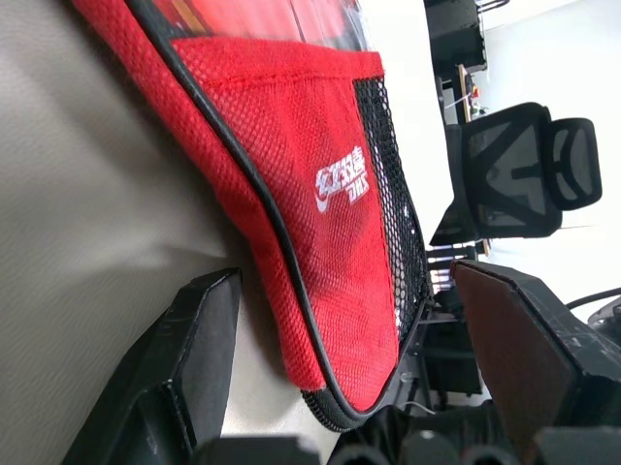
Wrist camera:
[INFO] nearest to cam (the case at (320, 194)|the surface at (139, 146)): surface at (139, 146)
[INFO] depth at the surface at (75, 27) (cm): 7.2
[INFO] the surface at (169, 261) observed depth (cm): 9.1
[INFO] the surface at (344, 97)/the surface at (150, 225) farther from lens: surface at (344, 97)
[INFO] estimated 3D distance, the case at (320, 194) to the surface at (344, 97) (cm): 4.9
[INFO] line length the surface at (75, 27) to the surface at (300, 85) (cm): 5.6
